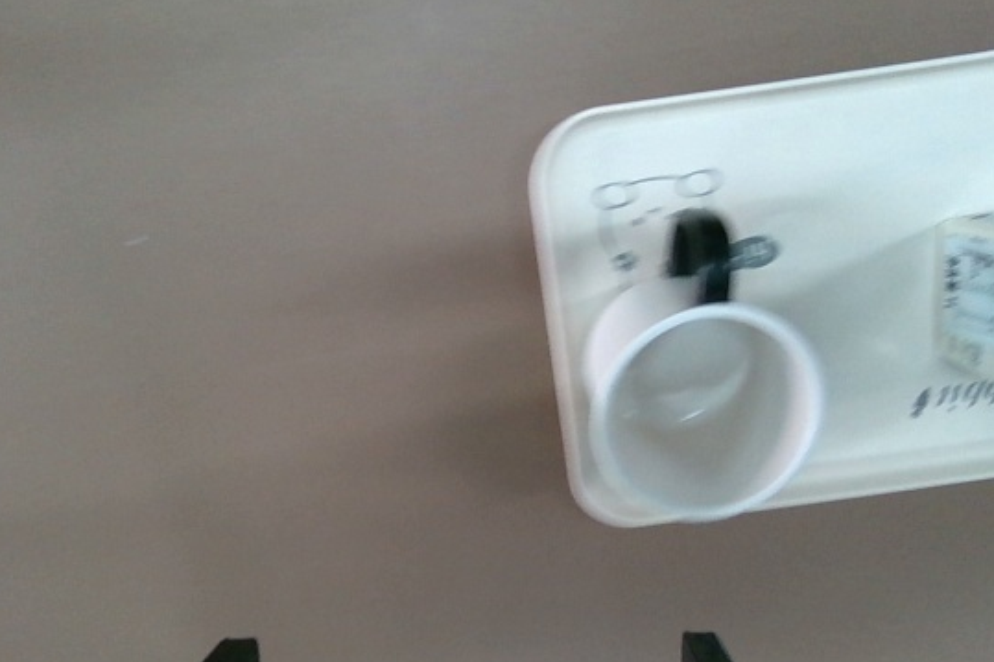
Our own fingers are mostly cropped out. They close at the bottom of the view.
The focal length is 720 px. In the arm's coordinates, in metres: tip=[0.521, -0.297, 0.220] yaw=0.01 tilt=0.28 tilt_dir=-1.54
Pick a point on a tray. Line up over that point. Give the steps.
Tray: at (843, 168)
Where the gripper would land: (496, 347)
Offset right in the image ≈ 0.170 m
Offset up in the image ≈ 0.086 m
Image right, in the arm's axes = (cos(yaw), sin(yaw)) = (cos(0.01), sin(0.01)) = (1.000, 0.010)
Image up, in the arm's axes = (-sin(yaw), cos(yaw)) = (-0.010, 1.000)
Move = offset right * image right + offset up * image up = 0.170 * (1.000, 0.010) + 0.086 * (-0.010, 1.000) = (0.169, 0.088) m
Goal = tip + move = (0.521, -0.297) + (0.169, 0.088) = (0.690, -0.209) m
Distance to move = sqrt(0.169^2 + 0.088^2) = 0.191 m
Already lined up (within 0.02 m)? 0.191 >= 0.02, so no
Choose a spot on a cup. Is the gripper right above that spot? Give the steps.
Cup: at (705, 386)
Where the gripper would land: (496, 347)
Offset right in the image ≈ 0.111 m
Offset up in the image ≈ -0.024 m
Image right, in the arm's axes = (cos(yaw), sin(yaw)) = (cos(0.01), sin(0.01)) = (1.000, 0.010)
Image up, in the arm's axes = (-sin(yaw), cos(yaw)) = (-0.010, 1.000)
Move = offset right * image right + offset up * image up = 0.111 * (1.000, 0.010) + (-0.024) * (-0.010, 1.000) = (0.111, -0.023) m
Goal = tip + move = (0.521, -0.297) + (0.111, -0.023) = (0.632, -0.320) m
Distance to move = sqrt(0.111^2 + (-0.023)^2) = 0.113 m
Lined up (within 0.02 m)? 0.113 >= 0.02, so no
